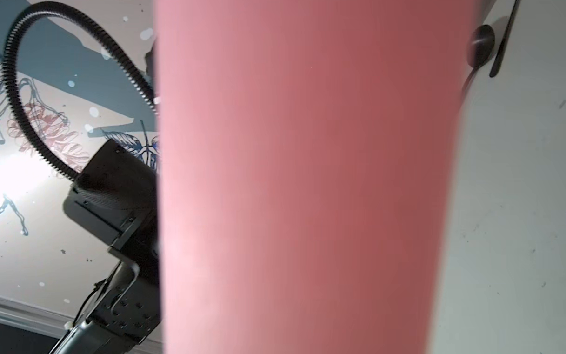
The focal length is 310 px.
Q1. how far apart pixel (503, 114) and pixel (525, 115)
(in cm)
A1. My estimate is 2.8 cm.

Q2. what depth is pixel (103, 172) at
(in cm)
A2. That's 23.5 cm.

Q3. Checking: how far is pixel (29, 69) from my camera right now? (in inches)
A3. Depth: 20.5 in.

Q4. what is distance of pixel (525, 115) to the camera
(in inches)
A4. 16.1 in.

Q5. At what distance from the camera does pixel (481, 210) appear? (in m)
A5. Close to 0.409 m.

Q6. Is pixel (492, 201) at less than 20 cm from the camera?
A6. nope

